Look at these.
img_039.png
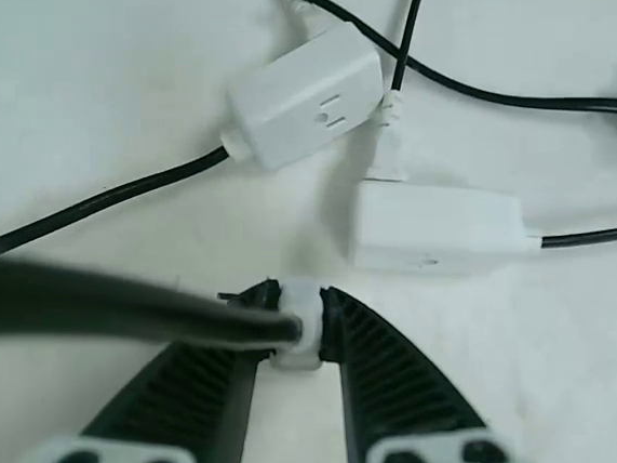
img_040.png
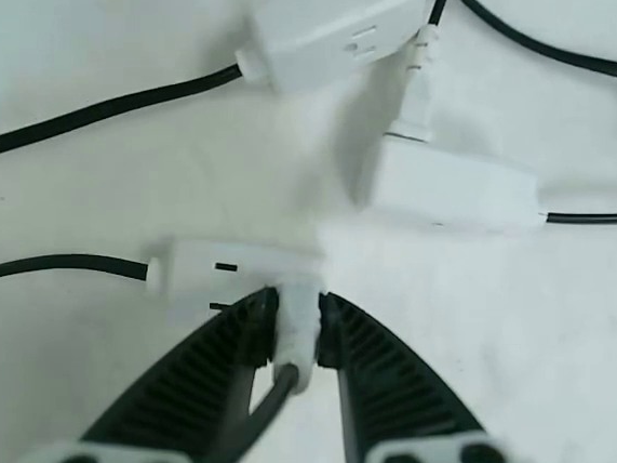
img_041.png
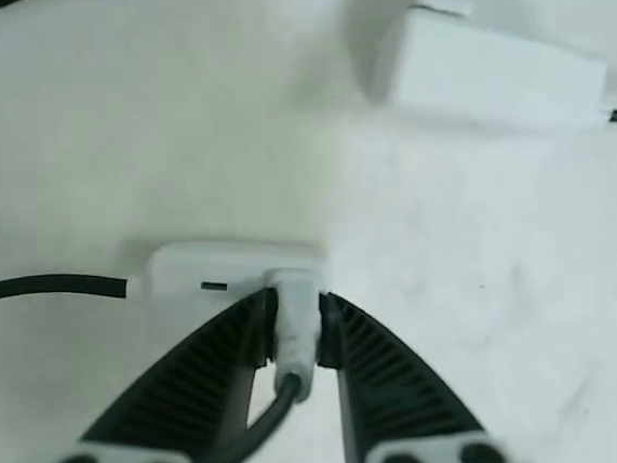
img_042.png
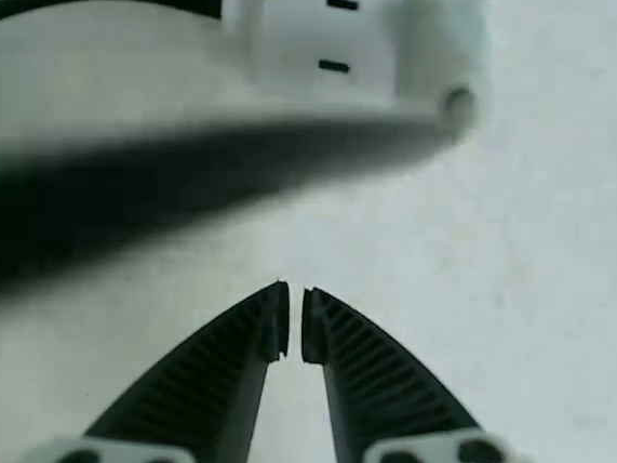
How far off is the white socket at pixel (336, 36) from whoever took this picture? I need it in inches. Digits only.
4.8

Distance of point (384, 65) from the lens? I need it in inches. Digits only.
5.0

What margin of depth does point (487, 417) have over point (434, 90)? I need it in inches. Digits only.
2.6

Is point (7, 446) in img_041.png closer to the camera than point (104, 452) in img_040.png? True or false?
False.

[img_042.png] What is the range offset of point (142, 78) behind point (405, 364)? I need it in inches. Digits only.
1.1

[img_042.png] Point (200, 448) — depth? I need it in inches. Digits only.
3.2

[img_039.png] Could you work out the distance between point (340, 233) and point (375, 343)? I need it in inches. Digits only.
2.4

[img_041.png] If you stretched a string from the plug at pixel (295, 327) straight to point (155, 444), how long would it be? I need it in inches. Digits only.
1.8

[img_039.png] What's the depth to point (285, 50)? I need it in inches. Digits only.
7.2

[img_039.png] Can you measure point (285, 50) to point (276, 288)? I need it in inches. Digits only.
3.8

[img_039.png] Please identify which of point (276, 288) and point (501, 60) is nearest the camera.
point (276, 288)

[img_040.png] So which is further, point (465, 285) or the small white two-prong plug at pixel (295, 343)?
point (465, 285)

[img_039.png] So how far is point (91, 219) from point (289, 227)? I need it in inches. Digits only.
2.8

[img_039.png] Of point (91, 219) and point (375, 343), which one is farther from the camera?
point (91, 219)

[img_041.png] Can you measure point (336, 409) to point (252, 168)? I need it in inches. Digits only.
3.3

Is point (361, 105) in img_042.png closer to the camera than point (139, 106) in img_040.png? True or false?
True.

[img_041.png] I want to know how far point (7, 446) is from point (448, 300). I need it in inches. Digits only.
6.2

